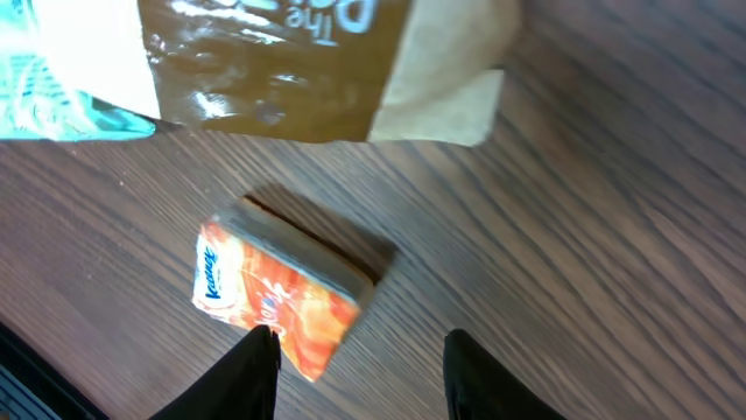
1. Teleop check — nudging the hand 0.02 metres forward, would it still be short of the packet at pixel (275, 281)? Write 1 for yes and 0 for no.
1
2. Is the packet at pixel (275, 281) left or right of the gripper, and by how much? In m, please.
Left: 0.037 metres.
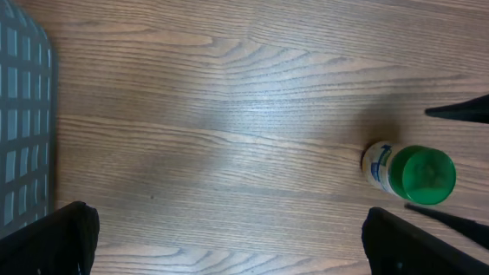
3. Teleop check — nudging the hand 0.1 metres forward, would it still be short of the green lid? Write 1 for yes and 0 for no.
1
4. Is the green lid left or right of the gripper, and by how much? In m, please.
Right: 0.204 metres.
